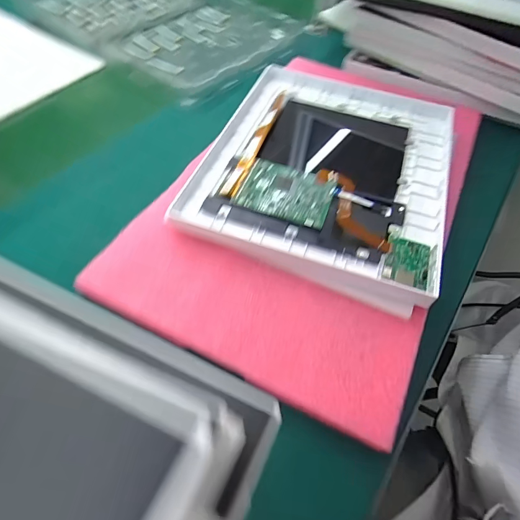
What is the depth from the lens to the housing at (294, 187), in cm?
43.2
